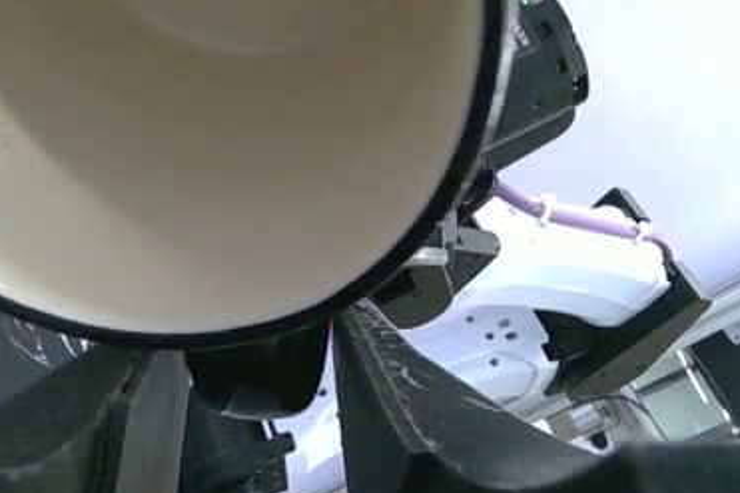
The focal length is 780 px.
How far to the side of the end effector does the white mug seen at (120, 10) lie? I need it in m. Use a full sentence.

The left/right gap between the gripper fingers and the white mug seen at (120, 10) measures 0.024m to the left.

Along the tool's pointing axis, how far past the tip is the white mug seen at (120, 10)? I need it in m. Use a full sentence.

Along the tool axis, the white mug seen at (120, 10) sits beyond the tool tip by 0.030m.

